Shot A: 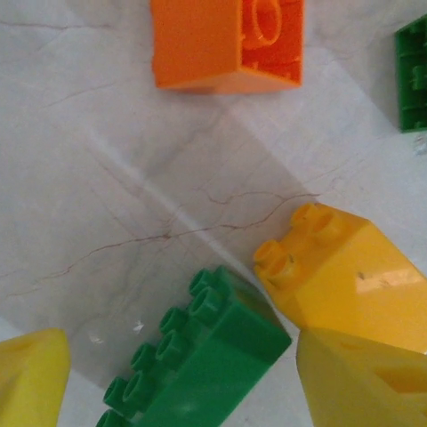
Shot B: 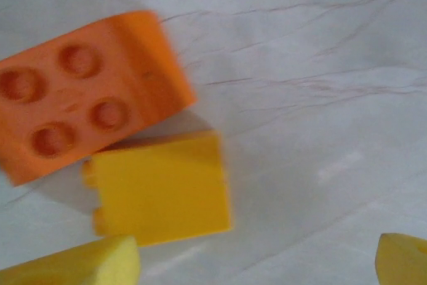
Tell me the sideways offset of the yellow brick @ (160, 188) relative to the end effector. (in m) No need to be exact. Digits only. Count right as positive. -0.03
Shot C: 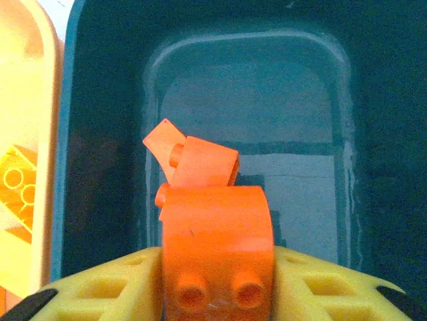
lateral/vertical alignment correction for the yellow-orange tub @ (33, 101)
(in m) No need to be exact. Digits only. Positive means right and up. (-0.13, 0.03)
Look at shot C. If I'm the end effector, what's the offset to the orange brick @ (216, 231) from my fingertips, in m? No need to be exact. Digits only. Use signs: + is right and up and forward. (0.00, 0.02, -0.01)
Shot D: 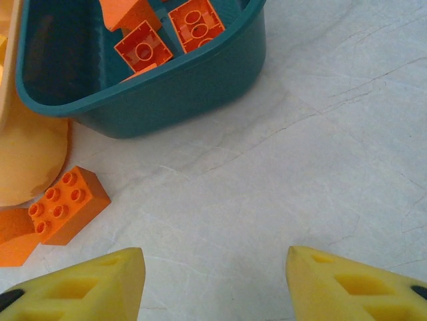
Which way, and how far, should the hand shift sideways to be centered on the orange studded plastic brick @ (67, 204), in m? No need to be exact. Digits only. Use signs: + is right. -0.10
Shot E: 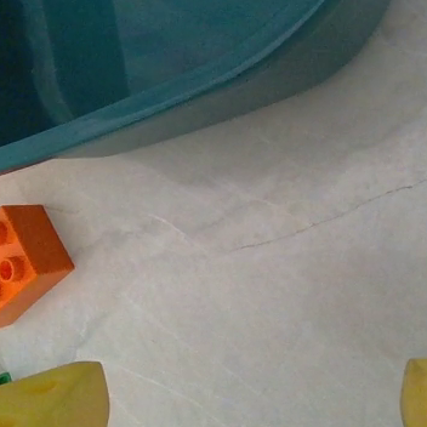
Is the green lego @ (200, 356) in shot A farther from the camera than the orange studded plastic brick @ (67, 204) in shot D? No.
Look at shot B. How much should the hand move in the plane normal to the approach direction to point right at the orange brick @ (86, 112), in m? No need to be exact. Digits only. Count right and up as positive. (-0.05, 0.04)
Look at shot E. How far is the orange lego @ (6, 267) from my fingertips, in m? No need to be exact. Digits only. 0.13
